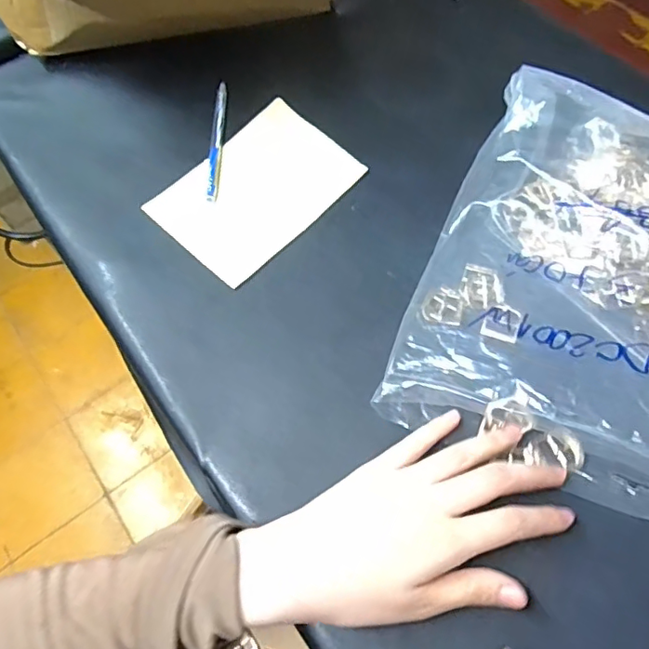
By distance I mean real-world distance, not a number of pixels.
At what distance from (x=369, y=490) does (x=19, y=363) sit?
1.041 metres

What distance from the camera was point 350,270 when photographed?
40.9 centimetres

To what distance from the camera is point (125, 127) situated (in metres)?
0.485

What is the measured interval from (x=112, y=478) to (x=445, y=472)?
86.6cm

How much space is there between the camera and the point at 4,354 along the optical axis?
3.725ft

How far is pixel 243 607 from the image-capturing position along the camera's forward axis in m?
0.270

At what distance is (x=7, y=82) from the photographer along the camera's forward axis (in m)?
0.501

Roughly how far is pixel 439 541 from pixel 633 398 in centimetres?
13.3

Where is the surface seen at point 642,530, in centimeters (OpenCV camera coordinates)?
(17.9, 11.6, 31.0)

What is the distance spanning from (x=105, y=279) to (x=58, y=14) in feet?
0.804

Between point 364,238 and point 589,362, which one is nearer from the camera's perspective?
point 589,362

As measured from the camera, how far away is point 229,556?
0.928 feet

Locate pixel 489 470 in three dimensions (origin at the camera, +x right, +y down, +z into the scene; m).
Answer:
(0.093, 0.082, 0.310)

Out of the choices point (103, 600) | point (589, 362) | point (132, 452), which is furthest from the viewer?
point (132, 452)

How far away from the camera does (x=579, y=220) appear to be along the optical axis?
39.8cm

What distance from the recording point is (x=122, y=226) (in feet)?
1.398

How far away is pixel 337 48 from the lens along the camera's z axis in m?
0.539

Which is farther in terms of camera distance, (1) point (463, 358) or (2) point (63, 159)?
(2) point (63, 159)

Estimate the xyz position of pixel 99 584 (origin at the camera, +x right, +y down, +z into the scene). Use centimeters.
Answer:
(-11.8, 13.6, 28.9)

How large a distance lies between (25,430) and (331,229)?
3.149 ft

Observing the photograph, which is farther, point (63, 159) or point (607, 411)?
point (63, 159)

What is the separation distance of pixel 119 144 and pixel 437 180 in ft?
0.894

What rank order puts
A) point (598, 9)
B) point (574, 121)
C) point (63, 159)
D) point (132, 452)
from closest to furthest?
point (574, 121), point (63, 159), point (132, 452), point (598, 9)
